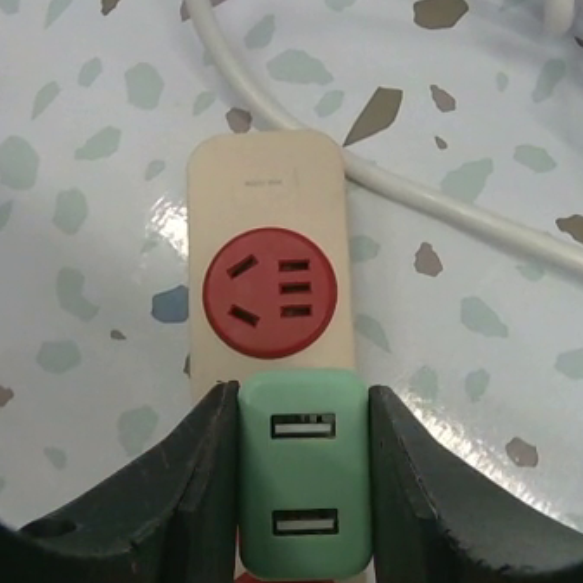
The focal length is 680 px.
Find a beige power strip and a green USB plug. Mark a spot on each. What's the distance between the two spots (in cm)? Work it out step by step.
Beige power strip: at (256, 180), depth ≈ 19.3 cm
Green USB plug: at (303, 416), depth ≈ 12.9 cm
Offset across the image ≈ 6.0 cm
Depth offset = 19.3 − 12.9 = 6.4 cm
Straight-line distance = √(offset across the image² + depth offset²) = √(6.0² + 6.4²) = 8.8 cm
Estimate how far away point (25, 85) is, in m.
0.233
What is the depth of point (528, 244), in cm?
21.0
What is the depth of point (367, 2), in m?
0.233
